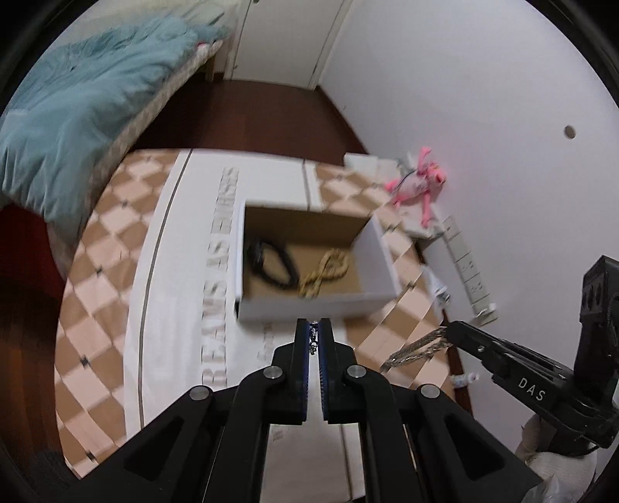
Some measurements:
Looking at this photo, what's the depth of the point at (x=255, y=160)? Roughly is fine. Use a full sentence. The estimated depth of the point at (x=255, y=160) from the camera is 41cm.
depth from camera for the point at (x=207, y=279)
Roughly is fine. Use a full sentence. The scene depth at the point at (x=207, y=279) is 27cm.
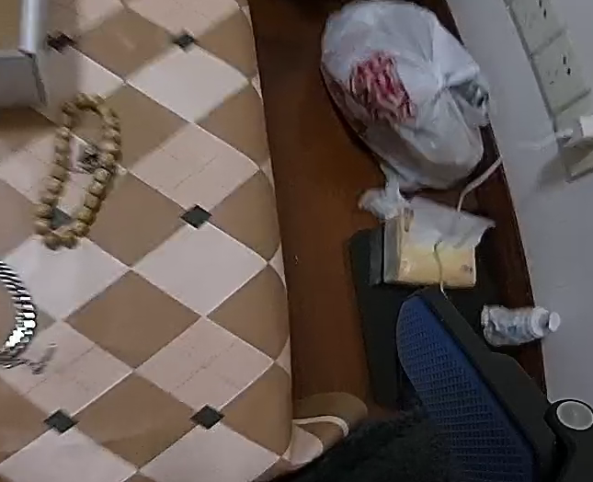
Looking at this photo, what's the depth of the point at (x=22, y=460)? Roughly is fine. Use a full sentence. The estimated depth of the point at (x=22, y=460) from the camera is 28cm.
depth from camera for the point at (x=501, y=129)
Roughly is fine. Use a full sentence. The scene depth at the point at (x=501, y=129) is 84cm.
